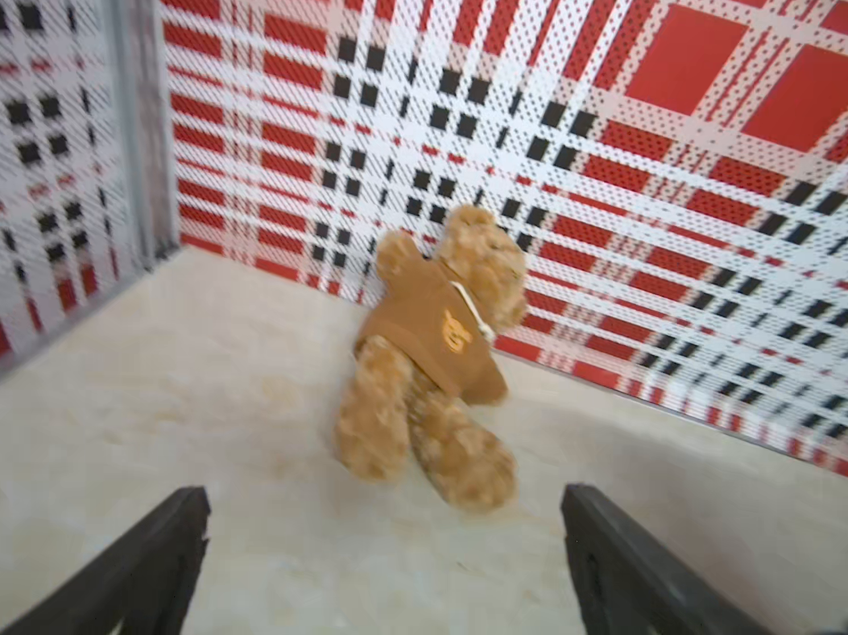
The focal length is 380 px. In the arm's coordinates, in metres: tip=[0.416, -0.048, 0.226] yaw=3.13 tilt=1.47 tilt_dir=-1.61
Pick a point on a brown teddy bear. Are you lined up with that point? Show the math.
Brown teddy bear: at (439, 355)
Spot straight below the gripper: below the image
Gap right in the image ≈ 0.092 m
Gap up in the image ≈ 0.216 m
Image right, in the arm's axes = (cos(yaw), sin(yaw)) = (cos(3.13), sin(3.13)) = (-1.000, 0.012)
Image up, in the arm's axes = (-sin(yaw), cos(yaw)) = (-0.012, -1.000)
Move = gap right × image right + gap up × image up = 0.092 × (-1.000, 0.012) + 0.216 × (-0.012, -1.000) = (-0.095, -0.215) m
New position = tip + move = (0.416, -0.048) + (-0.095, -0.215) = (0.321, -0.263) m
Length of the move = √((-0.095)² + (-0.215)²) = 0.235 m
Lined up (within 0.02 m)? 0.235 ≥ 0.02, so no
